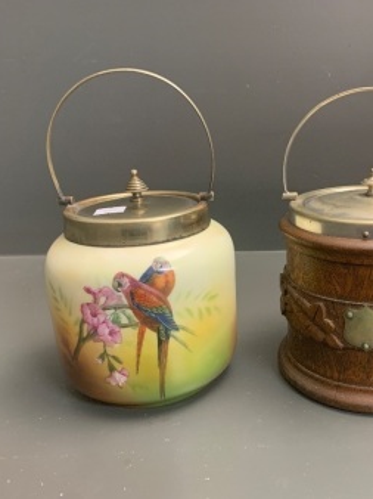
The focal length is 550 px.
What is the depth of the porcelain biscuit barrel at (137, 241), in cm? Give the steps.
Endpoints: (141, 69), (141, 405)
Physical size ≈ 23.5 cm
Size in pixels = 405 - 69 = 336 px
Depth = focal length * physical size / size in pixels = 550 * 23.5 / 336 = 38.5 cm
